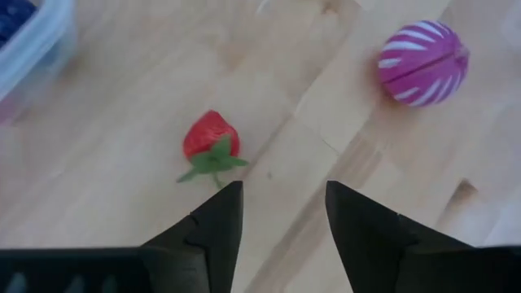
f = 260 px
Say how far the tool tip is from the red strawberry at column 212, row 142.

The red strawberry at column 212, row 142 lies roughly 5.2 centimeters from the fingertips.

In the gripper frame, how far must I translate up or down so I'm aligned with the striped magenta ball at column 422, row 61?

In the gripper's own frame, the striped magenta ball at column 422, row 61's up/down displacement from the approach line is 5.1 centimeters up.

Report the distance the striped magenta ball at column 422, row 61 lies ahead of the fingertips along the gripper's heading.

Depth-wise, along the approach, the striped magenta ball at column 422, row 61 lies in front of the fingers by 7.0 centimeters.

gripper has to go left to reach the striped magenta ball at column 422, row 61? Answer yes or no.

no

